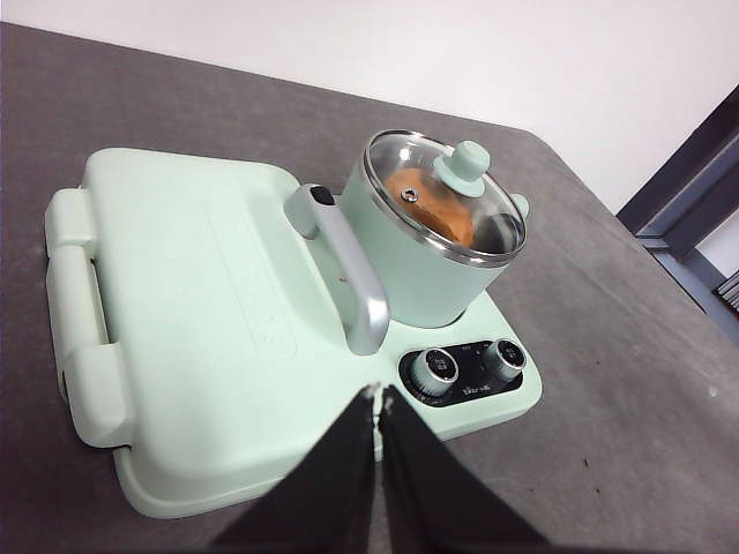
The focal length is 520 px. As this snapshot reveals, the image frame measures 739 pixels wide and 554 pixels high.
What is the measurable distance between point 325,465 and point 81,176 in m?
0.47

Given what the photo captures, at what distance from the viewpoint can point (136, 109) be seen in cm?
56.6

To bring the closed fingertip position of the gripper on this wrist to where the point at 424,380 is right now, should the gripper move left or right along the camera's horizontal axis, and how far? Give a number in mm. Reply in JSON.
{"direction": "right", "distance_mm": 33}

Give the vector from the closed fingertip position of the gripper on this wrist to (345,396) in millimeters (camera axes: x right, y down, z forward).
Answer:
(-21, 44, 201)

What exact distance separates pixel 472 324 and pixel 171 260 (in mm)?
269

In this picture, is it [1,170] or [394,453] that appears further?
[1,170]

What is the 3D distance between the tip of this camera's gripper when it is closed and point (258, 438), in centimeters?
17.9

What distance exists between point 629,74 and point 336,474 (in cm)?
124.9

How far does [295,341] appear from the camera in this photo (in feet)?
1.10

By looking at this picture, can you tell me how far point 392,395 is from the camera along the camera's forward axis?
0.11 metres

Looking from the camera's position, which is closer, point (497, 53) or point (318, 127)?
point (318, 127)

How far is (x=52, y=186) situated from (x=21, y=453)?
0.24m

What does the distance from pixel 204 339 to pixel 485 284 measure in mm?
233

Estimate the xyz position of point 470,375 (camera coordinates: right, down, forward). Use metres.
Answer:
(0.075, 0.080, 0.426)

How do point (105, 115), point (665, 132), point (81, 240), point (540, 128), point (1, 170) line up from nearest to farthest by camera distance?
point (81, 240) → point (1, 170) → point (105, 115) → point (540, 128) → point (665, 132)

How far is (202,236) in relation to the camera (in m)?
0.36

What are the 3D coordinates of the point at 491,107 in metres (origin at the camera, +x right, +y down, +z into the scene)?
(0.216, -0.324, 1.004)

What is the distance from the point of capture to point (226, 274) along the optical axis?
0.35 meters

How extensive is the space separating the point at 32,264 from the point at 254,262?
168mm

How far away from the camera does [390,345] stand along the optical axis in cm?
41.2

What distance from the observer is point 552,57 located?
0.97 meters

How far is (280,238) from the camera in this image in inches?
15.61

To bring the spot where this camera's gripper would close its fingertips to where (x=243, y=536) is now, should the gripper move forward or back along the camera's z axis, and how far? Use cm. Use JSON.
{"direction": "back", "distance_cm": 5.4}

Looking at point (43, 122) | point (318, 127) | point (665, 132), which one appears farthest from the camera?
point (665, 132)

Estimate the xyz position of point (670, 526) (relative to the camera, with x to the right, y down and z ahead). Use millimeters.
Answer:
(280, 239, 504)

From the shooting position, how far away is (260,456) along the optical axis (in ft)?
0.91

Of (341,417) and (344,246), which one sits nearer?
(341,417)
